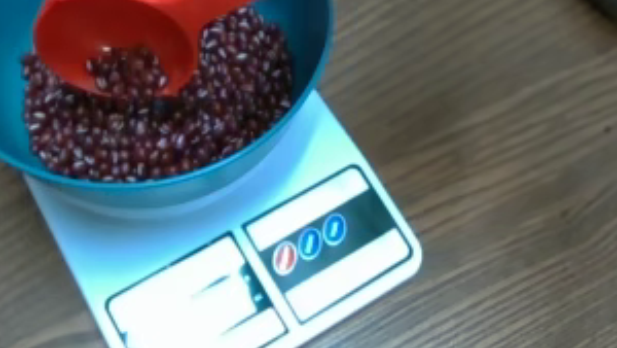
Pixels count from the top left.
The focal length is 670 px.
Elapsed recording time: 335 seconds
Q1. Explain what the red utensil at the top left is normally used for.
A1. It is normally used for scooping and transferring loose food or ingredients.

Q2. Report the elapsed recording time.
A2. The elapsed recording time is 335 seconds.

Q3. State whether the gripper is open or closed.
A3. Can't tell; no gripper fingers are clearly visible

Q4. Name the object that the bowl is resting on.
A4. A digital kitchen scale

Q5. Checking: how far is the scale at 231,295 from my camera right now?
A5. 0.313 m

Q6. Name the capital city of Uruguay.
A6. Montevideo

